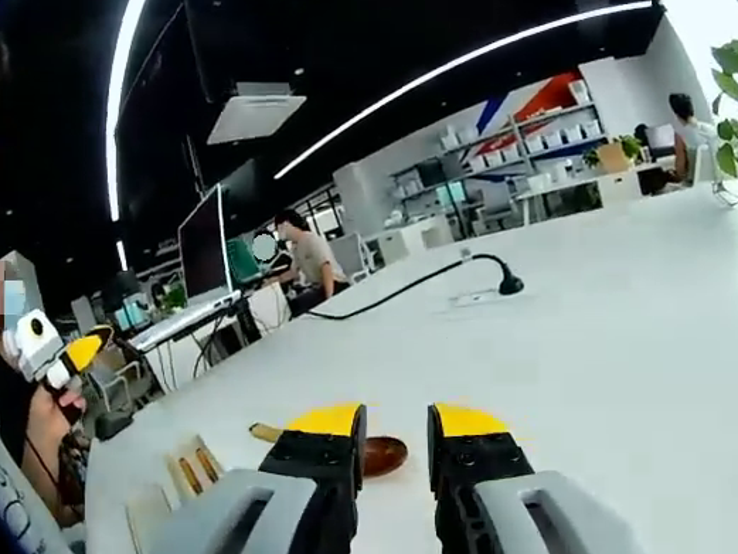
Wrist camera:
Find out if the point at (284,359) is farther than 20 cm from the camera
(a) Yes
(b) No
a
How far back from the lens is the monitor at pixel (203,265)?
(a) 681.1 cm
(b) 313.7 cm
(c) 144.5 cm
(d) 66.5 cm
d
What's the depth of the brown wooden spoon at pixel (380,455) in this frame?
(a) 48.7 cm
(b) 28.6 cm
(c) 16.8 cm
c
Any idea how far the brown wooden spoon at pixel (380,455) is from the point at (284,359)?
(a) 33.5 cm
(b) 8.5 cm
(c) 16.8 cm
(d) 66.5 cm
a
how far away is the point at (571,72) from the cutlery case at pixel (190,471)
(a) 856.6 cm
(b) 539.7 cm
b
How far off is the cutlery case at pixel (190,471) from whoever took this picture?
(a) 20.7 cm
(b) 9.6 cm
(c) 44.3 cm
a
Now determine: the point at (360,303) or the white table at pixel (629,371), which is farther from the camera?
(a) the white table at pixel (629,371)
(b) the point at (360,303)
b
